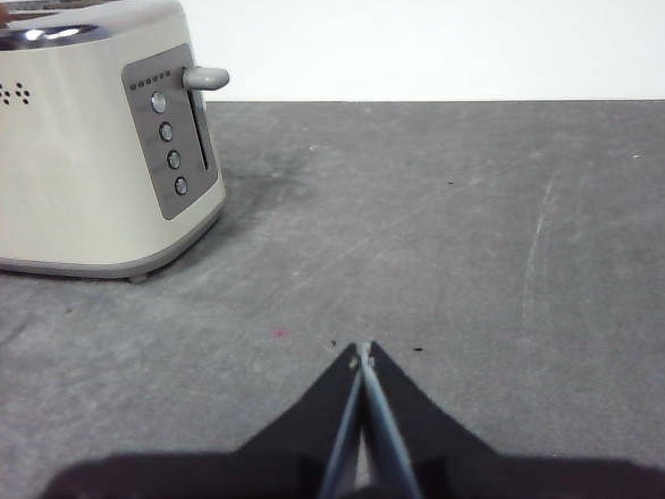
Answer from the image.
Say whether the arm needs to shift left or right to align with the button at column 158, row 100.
The button at column 158, row 100? left.
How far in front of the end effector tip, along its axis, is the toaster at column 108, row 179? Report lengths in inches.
Still 9.0 inches.
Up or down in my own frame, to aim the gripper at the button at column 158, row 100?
Move the gripper up.
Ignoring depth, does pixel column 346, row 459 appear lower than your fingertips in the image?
Yes.
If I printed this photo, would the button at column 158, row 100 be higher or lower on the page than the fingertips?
In the photo, the button at column 158, row 100 appears higher than the fingertips.
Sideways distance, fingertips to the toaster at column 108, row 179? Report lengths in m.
About 0.167 metres to the left.
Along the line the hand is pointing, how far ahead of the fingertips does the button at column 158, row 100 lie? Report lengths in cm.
26.4 centimetres forward.
